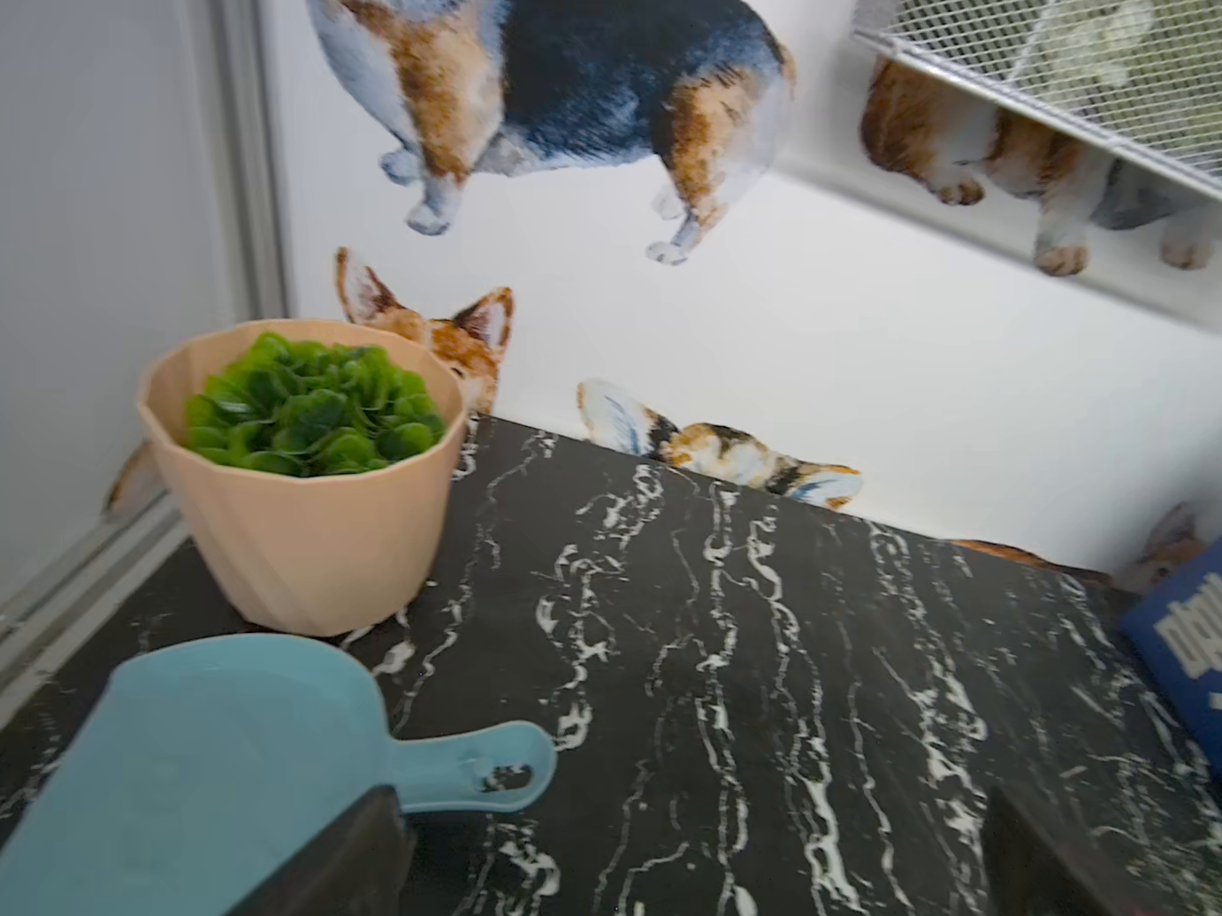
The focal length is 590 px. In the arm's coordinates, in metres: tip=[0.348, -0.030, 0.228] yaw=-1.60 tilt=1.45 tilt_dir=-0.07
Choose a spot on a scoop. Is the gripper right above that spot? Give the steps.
Scoop: pixel (173, 817)
Going straight down, the gripper lands: below the picture
Offset right in the picture ≈ -0.156 m
Offset up in the picture ≈ 0.074 m
Picture right, in the arm's axes = (cos(yaw), sin(yaw)) = (cos(-1.60), sin(-1.60)) = (-0.029, -1.000)
Picture up, in the arm's axes = (-sin(yaw), cos(yaw)) = (1.000, -0.029)
Move = offset right * picture right + offset up * picture up = -0.156 * (-0.029, -1.000) + 0.074 * (1.000, -0.029) = (0.079, 0.154) m
Target = tip + move = (0.348, -0.030) + (0.079, 0.154) = (0.427, 0.124) m
Length of the move = sqrt(0.079^2 + 0.154^2) = 0.173 m
Lined up (within 0.02 m)? 0.173 >= 0.02, so no
